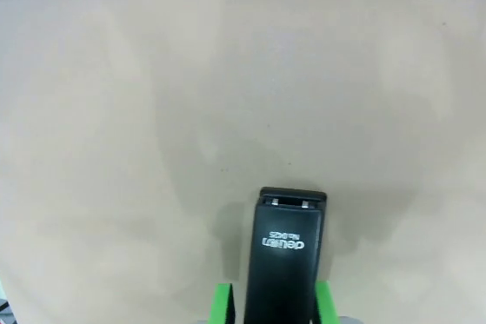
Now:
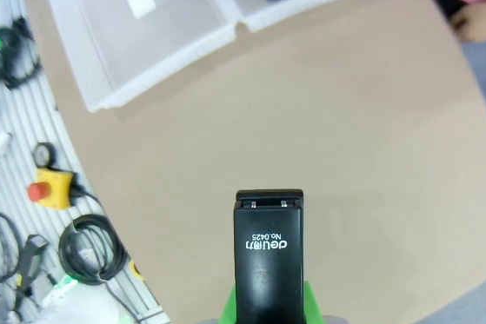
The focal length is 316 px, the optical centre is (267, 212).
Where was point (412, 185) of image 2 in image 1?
out of view
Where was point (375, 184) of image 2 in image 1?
[464, 194]
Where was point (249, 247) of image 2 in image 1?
moved
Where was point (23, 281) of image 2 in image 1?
out of view
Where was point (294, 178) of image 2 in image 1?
[263, 101]
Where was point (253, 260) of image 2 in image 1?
moved
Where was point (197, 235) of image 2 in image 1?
[42, 175]
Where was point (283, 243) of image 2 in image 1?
moved
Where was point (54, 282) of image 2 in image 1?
out of view
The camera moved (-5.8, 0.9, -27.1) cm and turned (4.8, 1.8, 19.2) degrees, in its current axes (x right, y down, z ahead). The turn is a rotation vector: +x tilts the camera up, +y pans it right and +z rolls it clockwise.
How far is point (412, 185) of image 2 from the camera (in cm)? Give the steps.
Match in image 1: out of view, so can't triangulate
Depth by eye ≈ 41.3 cm
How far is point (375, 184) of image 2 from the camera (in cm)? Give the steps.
Match in image 1: (464, 194)
Lens distortion: too large to triangulate
Depth by eye ≈ 41.6 cm
